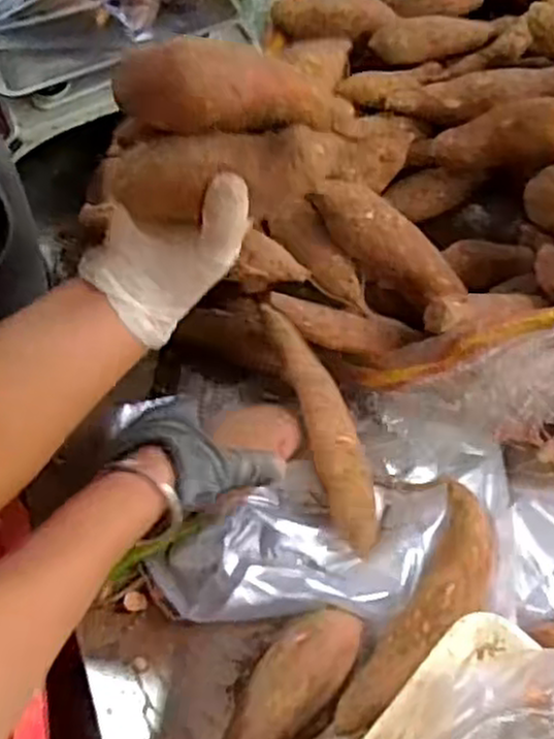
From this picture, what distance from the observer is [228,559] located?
556 mm

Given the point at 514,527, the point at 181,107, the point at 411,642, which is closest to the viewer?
the point at 181,107

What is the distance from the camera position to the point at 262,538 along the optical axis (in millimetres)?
563

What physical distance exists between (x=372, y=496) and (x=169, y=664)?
184 mm

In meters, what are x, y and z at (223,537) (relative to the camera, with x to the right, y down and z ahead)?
(-0.038, 0.118, 0.558)

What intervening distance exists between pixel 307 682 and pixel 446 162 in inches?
17.36

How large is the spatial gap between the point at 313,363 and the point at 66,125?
370 mm

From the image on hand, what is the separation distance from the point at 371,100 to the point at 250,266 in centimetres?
25.8

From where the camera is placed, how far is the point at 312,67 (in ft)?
1.465

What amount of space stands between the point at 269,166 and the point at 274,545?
27.9 cm

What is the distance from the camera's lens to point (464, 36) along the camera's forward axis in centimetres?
76.3

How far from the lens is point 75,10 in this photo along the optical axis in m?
0.738

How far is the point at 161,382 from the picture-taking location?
66.0cm

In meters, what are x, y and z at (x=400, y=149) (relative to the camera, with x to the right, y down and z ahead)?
(0.112, -0.199, 0.687)

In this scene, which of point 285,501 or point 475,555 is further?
point 285,501

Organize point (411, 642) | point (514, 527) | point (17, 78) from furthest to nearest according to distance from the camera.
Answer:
point (17, 78) > point (514, 527) > point (411, 642)

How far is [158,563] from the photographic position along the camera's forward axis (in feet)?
1.898

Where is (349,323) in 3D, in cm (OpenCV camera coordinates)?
(5.4, -3.4, 57.7)

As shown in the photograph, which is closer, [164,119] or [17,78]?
[164,119]

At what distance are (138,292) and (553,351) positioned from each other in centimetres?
27.6

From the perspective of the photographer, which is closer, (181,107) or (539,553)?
(181,107)

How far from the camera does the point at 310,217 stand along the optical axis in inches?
23.92

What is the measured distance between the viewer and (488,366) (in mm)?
527
